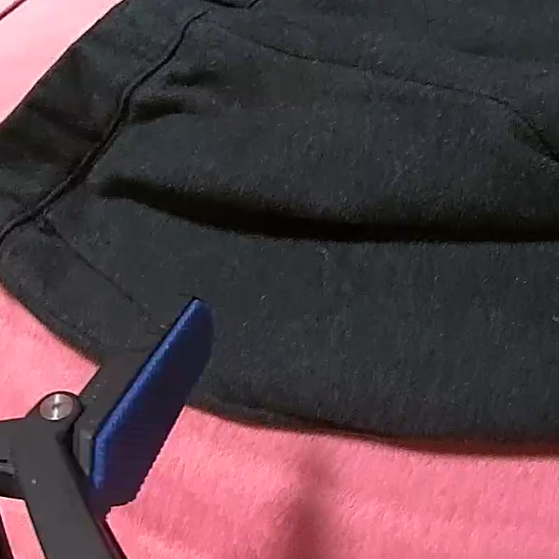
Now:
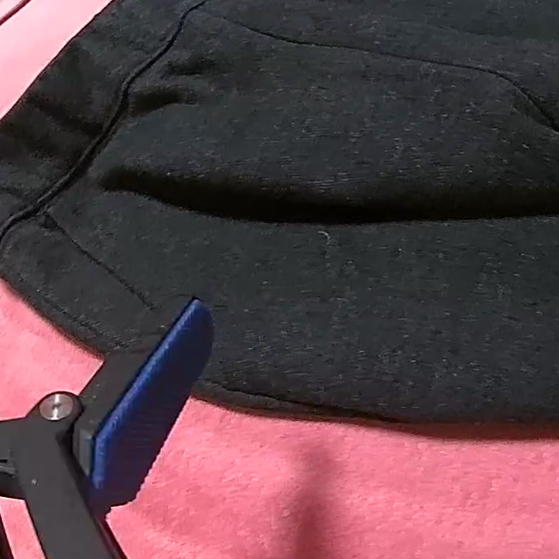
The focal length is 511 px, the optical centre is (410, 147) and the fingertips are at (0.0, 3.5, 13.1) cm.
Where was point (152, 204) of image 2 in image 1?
[151, 213]
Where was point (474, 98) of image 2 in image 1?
[474, 124]
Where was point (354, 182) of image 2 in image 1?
[353, 203]
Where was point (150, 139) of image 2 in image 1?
[150, 149]
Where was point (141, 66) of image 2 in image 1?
[142, 75]
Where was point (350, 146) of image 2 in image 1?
[351, 166]
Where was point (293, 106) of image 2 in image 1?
[294, 123]
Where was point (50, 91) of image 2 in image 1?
[50, 97]
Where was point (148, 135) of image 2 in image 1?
[148, 145]
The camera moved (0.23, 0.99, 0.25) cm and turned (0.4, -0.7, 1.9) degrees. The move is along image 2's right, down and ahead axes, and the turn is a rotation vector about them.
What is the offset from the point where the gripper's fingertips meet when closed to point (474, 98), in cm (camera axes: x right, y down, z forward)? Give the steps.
Same point in image 1: (474, 124)
Lens distortion: small
Without the rotation = (474, 124) rotated by (-0.4, 0.7, -1.9) degrees = (480, 125)
Disparity in y = 125 − 98 = 27 px
Pixels from centre = 125 − 147 = -22 px
Depth = (focal length × move down − pixels from centre × move ahead) ÷ disparity = (511 × 0.99 − (-22) × 0.25) ÷ 27 = (505.89 − (-5.5)) ÷ 27 = 511.39 ÷ 27 = 18.9 cm
Right of the camera = (x − centre x) × depth ÷ focal length = (474 − 410) × 18.9 ÷ 511 = 2.4 cm
Down from the camera = (y − centre y) × depth ÷ focal length = (98 − 147) × 18.9 ÷ 511 = -1.8 cm
From the fingertips = (right, down, depth) − fingertips = (2.4, -1.8, 18.9) − (0.0, 3.5, 13.1) = (2.4, -5.3, 5.8) cm
Between the fingers? no
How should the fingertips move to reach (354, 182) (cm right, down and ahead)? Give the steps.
Same point in image 1: (353, 203)
Lens distortion: small
Without the rotation = (353, 203) rotated by (-0.4, 0.7, -1.9) degrees = (361, 208)
Disparity in y = 208 − 182 = 26 px
Pixels from centre = 208 − 147 = 61 px
Depth = (focal length × move down − pixels from centre × move ahead) ÷ disparity = (511 × 0.99 − 61 × 0.25) ÷ 26 = (505.89 − 15.25) ÷ 26 = 490.64 ÷ 26 = 18.9 cm
Right of the camera = (x − centre x) × depth ÷ focal length = (354 − 410) × 18.9 ÷ 511 = -2.1 cm
Down from the camera = (y − centre y) × depth ÷ focal length = (182 − 147) × 18.9 ÷ 511 = 1.3 cm
From the fingertips = (right, down, depth) − fingertips = (-2.1, 1.3, 18.9) − (0.0, 3.5, 13.1) = (-2.1, -2.2, 5.8) cm
Between the fingers? no
